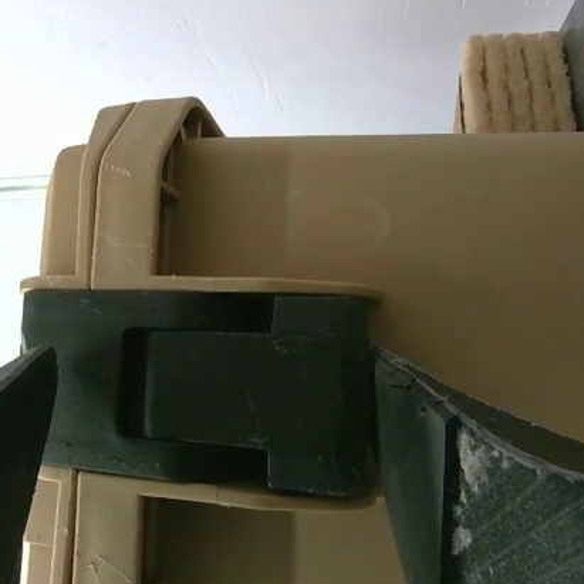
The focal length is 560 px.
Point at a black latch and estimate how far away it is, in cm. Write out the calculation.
Pixel: (185, 385)
Endpoints: (196, 480), (202, 292)
Apparent size = √((202 − 196)² + (480 − 292)²) = 188 px
True size ≈ 4.9 cm
Depth = focal length × true size ÷ apparent size = 560 × 4.9 ÷ 188 = 14.6 cm
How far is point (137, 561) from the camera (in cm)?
14.8
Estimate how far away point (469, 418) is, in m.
0.094
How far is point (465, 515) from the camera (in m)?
0.089
